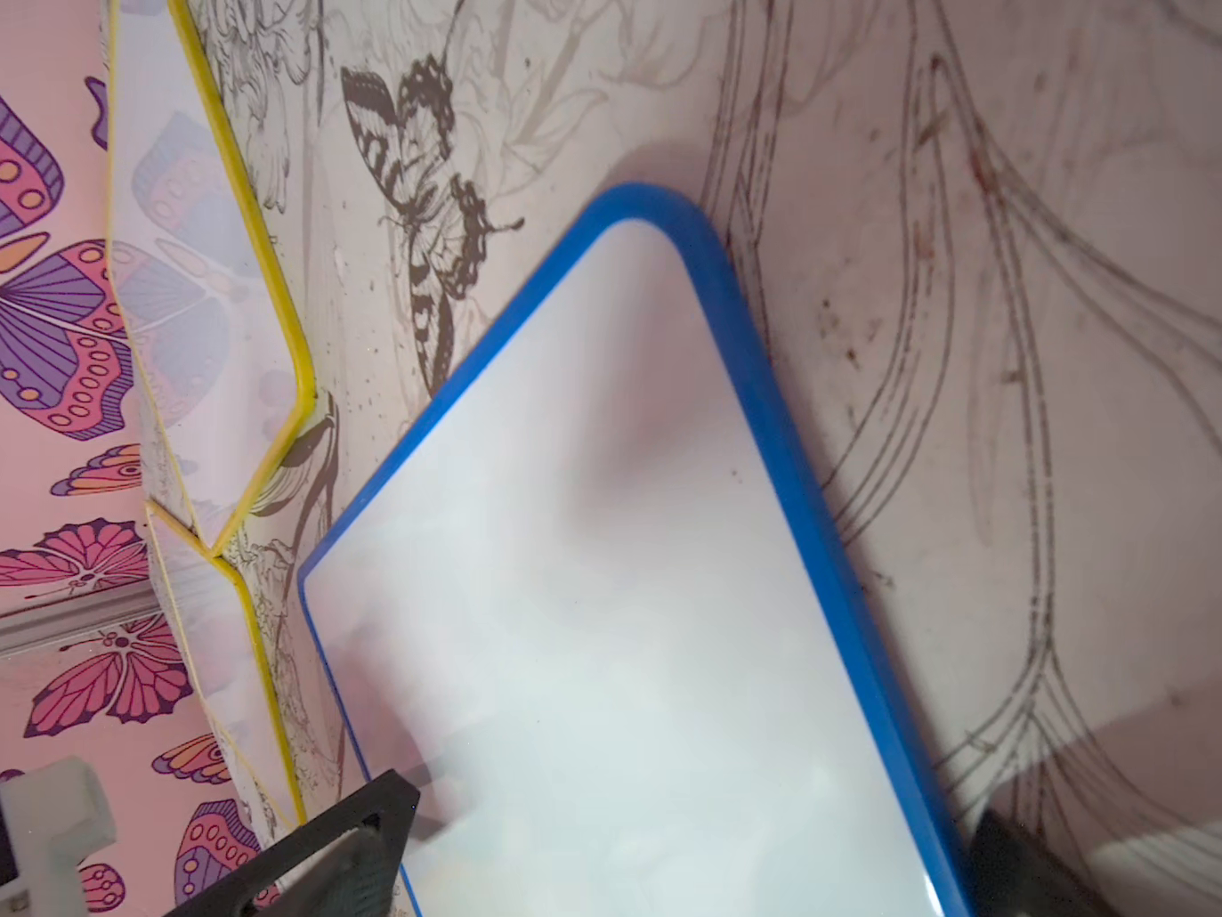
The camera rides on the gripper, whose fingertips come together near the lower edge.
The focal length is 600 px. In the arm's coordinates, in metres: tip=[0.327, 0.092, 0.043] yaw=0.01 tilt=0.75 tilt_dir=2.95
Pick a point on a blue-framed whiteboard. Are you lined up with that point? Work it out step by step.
Blue-framed whiteboard: pixel (596, 639)
Where the gripper would land if it went straight down: (794, 761)
Error right in the image: about -0.054 m
Error up in the image: about 0.007 m
Image right, in the arm's axes = (cos(yaw), sin(yaw)) = (cos(0.01), sin(0.01)) = (1.000, 0.010)
Image up, in the arm's axes = (-sin(yaw), cos(yaw)) = (-0.010, 1.000)
Move = error right * image right + error up * image up = -0.054 * (1.000, 0.010) + 0.007 * (-0.010, 1.000) = (-0.054, 0.006) m
Goal = tip + move = (0.327, 0.092) + (-0.054, 0.006) = (0.273, 0.098) m
Distance to move = sqrt((-0.054)^2 + 0.006^2) = 0.054 m
Lined up (within 0.02 m)? 0.054 >= 0.02, so no
